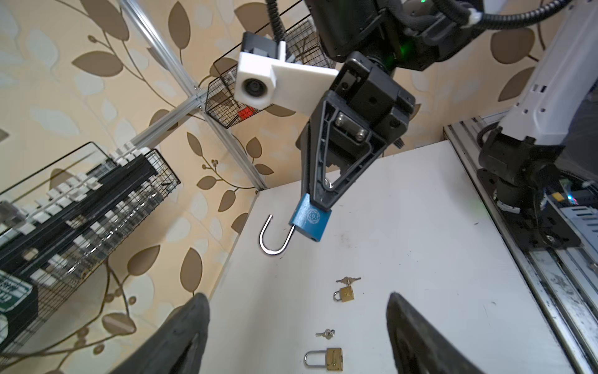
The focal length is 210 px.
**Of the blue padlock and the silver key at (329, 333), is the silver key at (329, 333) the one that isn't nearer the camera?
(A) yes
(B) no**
A

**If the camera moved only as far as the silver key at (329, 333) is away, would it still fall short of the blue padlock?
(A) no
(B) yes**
A

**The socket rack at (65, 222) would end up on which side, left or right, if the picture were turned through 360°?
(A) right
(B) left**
B

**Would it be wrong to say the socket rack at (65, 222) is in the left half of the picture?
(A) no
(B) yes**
A

